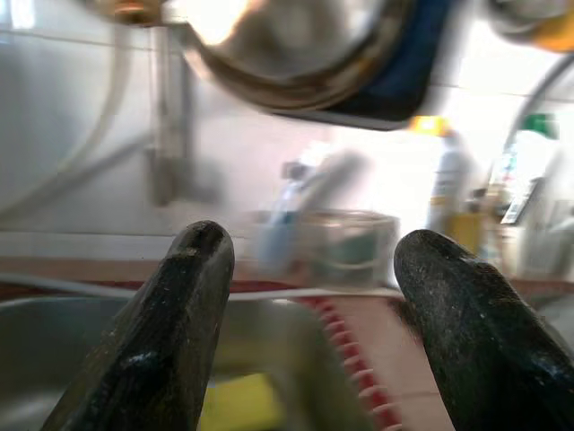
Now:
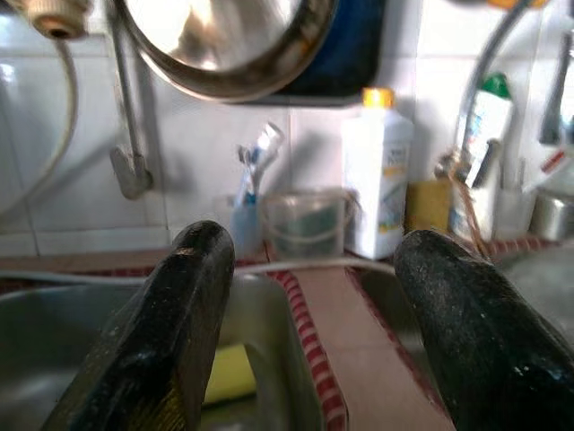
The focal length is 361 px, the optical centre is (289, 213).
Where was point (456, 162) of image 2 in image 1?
[492, 197]
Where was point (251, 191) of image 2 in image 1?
[287, 210]
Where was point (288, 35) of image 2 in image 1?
[353, 52]
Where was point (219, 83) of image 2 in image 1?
[270, 93]
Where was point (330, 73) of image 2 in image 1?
[383, 95]
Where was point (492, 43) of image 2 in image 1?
[546, 83]
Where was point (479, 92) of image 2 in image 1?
[520, 131]
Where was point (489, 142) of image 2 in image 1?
[536, 181]
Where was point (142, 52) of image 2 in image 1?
[191, 51]
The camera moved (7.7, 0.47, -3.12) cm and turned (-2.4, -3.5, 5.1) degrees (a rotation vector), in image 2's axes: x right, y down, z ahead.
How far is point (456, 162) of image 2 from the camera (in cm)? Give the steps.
In image 1: (492, 197)
Lens distortion: small
Without the rotation = (492, 197) rotated by (2.4, 3.5, -5.1) degrees = (520, 161)
Disparity in x = 520 − 456 = 64 px
Pixels from centre = 520 − 289 = 231 px
Depth = (focal length × move right − pixels from centre × move ahead) ÷ disparity = (361 × 7.7 − 231 × (-3.12)) ÷ 64 = (2779.7 − (-720.72)) ÷ 64 = 3500.42 ÷ 64 = 54.7 cm
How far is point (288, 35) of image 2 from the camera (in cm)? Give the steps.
In image 1: (353, 52)
Lens distortion: small
Without the rotation = (353, 52) rotated by (2.4, 3.5, -5.1) degrees = (362, 25)
Disparity in x = 362 − 288 = 74 px
Pixels from centre = 362 − 289 = 73 px
Depth = (focal length × move right − pixels from centre × move ahead) ÷ disparity = (361 × 7.7 − 73 × (-3.12)) ÷ 74 = (2779.7 − (-227.76)) ÷ 74 = 3007.46 ÷ 74 = 40.6 cm
